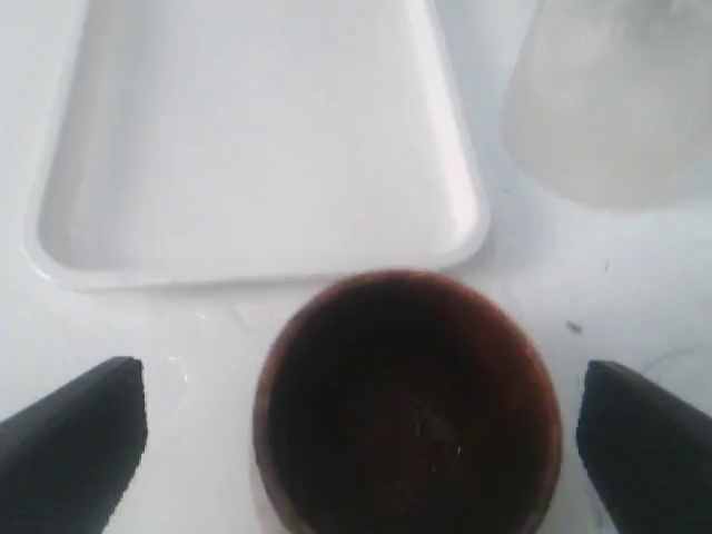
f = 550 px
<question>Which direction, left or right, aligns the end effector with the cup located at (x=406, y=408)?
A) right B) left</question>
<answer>A) right</answer>
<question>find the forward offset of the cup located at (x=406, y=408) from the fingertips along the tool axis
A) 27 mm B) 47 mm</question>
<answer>B) 47 mm</answer>
